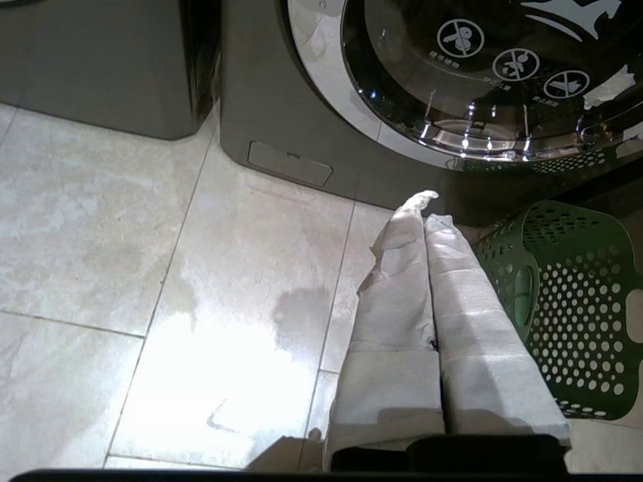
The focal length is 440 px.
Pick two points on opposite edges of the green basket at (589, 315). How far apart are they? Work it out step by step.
Actual size ≈ 40.2 cm
Edge pixels: (531, 208), (635, 398)
Apparent size = √((635 - 531)² + (398 - 208)²) = 217 px
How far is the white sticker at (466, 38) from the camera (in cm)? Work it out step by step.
Actual size ≈ 5.5 cm
Edge pixels: (437, 38), (483, 38)
Apparent size = 483 - 437 = 46 px
Depth = focal length × actual size / apparent size = 440 × 5.5 / 46 = 52.6 cm
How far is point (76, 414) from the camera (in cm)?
76.2
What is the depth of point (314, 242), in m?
0.982
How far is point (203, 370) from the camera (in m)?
0.844
